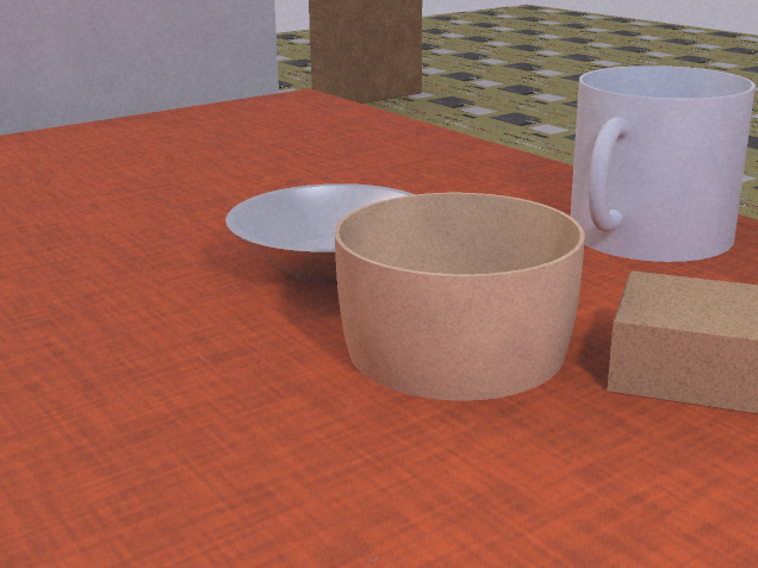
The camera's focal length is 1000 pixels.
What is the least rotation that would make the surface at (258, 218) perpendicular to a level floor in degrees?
44°
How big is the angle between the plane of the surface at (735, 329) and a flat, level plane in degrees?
1°
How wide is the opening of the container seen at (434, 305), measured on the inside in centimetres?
10 cm
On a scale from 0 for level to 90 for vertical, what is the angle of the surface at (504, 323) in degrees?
88°
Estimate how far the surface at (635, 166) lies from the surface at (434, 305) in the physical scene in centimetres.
20 cm
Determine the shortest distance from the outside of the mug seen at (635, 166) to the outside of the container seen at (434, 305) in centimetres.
7 cm
